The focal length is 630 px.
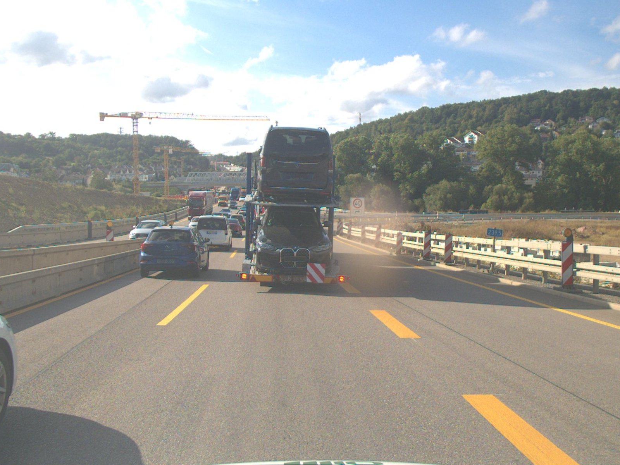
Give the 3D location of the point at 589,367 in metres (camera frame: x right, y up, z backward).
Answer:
(3.14, -1.45, -7.10)

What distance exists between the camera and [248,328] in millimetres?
9624

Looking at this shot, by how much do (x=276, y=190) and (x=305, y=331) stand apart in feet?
20.4

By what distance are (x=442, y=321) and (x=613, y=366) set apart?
3550 millimetres

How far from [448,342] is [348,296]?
5.65 meters

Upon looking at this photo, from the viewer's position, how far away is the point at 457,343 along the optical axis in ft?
27.9

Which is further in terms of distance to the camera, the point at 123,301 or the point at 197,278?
the point at 197,278

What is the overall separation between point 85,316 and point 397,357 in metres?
5.70

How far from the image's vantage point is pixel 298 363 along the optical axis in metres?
7.12

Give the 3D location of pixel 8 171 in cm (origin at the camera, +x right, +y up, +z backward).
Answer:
(-3303, 639, -6804)

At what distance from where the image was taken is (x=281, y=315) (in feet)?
35.7

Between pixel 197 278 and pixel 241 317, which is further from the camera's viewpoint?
pixel 197 278

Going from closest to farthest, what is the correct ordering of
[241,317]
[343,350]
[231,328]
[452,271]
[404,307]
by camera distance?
1. [343,350]
2. [231,328]
3. [241,317]
4. [404,307]
5. [452,271]

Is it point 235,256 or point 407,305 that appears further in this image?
point 235,256

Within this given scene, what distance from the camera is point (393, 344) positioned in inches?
326

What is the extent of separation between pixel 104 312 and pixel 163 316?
3.54 feet

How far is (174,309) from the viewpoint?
1150cm

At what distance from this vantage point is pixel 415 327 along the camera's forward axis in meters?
9.99

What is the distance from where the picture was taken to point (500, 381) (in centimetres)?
642

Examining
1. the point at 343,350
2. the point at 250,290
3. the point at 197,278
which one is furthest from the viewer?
the point at 197,278

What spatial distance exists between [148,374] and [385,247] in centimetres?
3259

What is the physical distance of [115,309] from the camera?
11.2m

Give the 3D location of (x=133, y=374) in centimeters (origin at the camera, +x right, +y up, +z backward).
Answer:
(-183, -141, -649)
